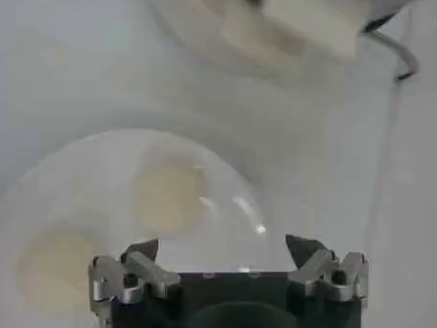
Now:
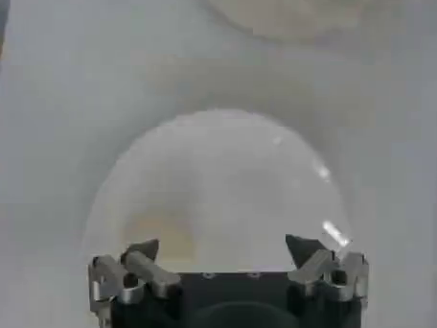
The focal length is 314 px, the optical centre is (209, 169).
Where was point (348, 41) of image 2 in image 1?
[300, 83]
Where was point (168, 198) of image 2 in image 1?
[86, 213]
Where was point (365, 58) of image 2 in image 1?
[315, 101]
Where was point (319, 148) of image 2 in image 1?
[255, 183]
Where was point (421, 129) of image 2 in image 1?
[358, 179]
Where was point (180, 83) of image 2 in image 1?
[120, 96]
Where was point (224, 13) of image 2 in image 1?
[178, 34]
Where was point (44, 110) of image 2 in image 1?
out of view
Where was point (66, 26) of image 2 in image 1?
[4, 15]
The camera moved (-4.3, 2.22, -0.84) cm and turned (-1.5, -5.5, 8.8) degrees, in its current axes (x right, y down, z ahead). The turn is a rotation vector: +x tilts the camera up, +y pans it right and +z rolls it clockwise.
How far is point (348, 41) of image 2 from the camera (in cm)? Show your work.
In image 1: (300, 83)
Lens distortion: small
With the camera's turn undone = (300, 83) rotated by (1.5, 5.5, -8.8) degrees = (319, 55)
Shift in x = 319 − 348 = -29 px
Pixels from centre = 319 − 209 = 110 px
Depth = (focal length × move right − pixels from centre × move ahead) / shift = (314 × (-4.3) − 110 × (-0.84)) / (-29) = (-1350.2 − (-92.4)) / (-29) = -1257.8 / (-29) = 43.4 cm
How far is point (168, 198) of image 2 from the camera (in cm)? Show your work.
In image 1: (86, 213)
Lens distortion: small
With the camera's turn undone = (86, 213) rotated by (1.5, 5.5, -8.8) degrees = (127, 219)
Shift in x = 127 − 168 = -41 px
Pixels from centre = 127 − 209 = -82 px
Depth = (focal length × move right − pixels from centre × move ahead) / shift = (314 × (-4.3) − (-82) × (-0.84)) / (-41) = (-1350.2 − 68.88) / (-41) = -1419.08 / (-41) = 34.6 cm
